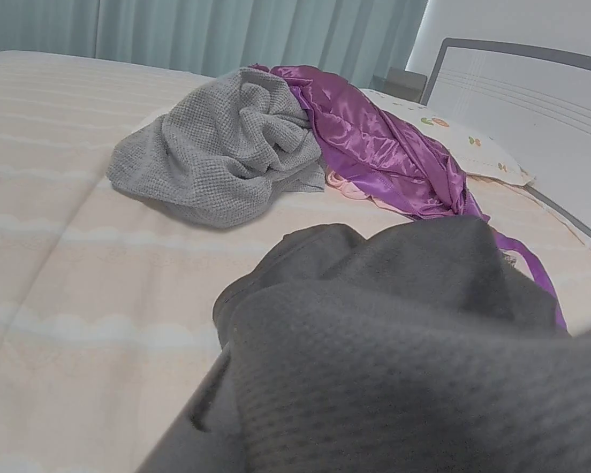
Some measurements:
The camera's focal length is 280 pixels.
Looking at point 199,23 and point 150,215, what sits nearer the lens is point 150,215.
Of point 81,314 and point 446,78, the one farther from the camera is point 446,78.
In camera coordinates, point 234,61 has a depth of 120.3 centimeters.
